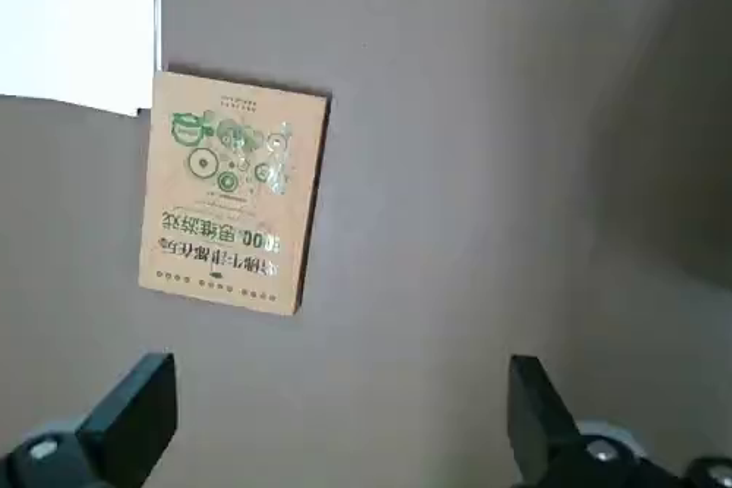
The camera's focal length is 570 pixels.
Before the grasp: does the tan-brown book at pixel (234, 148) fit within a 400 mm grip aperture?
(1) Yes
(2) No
1

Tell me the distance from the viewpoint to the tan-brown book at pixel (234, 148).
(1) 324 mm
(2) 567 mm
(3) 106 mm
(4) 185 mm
2

